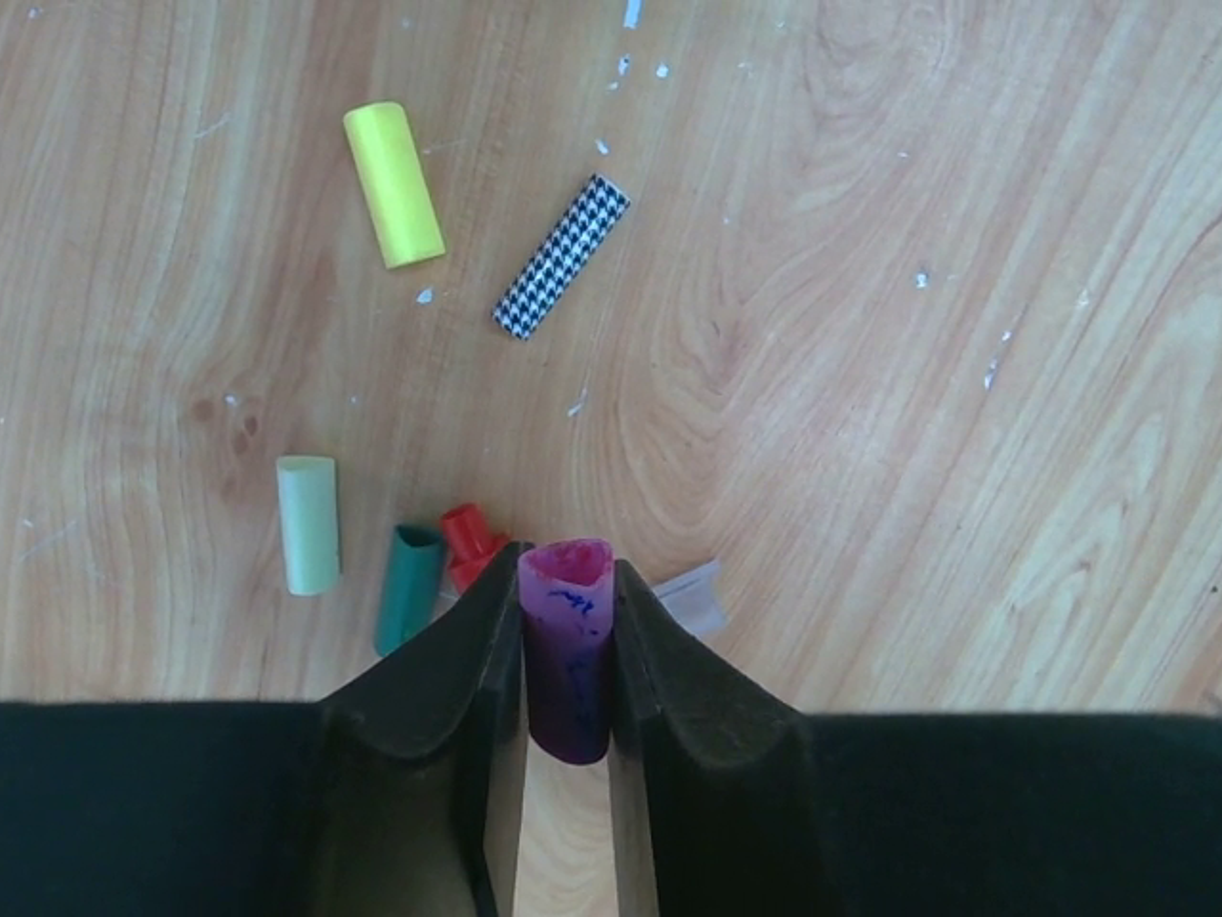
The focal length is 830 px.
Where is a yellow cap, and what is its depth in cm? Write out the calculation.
Location: (377, 123)
Edges: (370, 106), (416, 260)
Size in the image = √((416 - 370)² + (260 - 106)²) = 161 px
True size ≈ 3.0 cm
Depth = focal length × true size / size in the image = 830 × 3.0 / 161 = 15.5 cm
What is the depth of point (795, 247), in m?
0.168
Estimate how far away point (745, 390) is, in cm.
17.6
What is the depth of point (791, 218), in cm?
16.6
